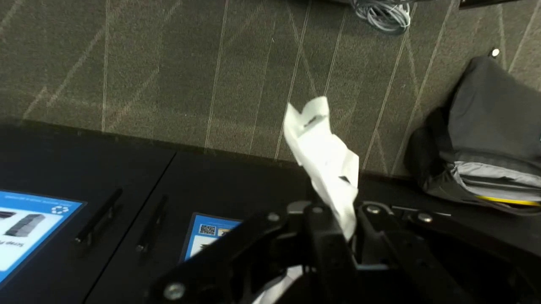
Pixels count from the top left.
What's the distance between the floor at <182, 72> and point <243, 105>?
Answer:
0.199 m
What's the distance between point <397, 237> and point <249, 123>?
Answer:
0.872 m
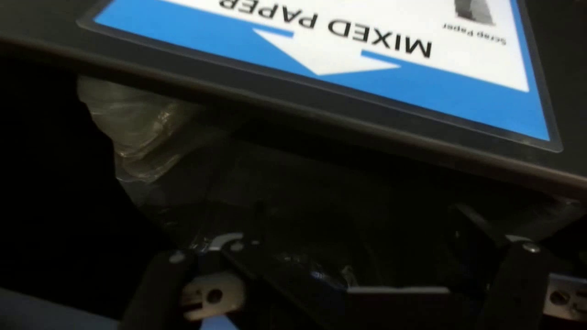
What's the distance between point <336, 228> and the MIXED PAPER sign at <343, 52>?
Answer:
0.389 m
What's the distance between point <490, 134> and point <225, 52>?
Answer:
0.161 m
